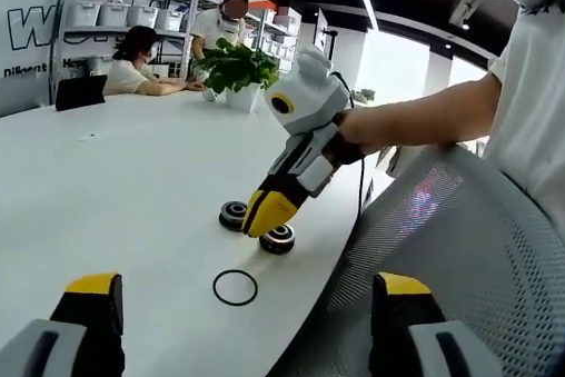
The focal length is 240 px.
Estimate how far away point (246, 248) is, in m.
0.27
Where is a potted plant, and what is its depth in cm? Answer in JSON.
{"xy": [239, 69], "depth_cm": 88.9}
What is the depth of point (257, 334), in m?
0.17
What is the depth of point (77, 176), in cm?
32.0
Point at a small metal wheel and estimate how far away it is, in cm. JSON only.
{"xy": [278, 241], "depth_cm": 25.9}
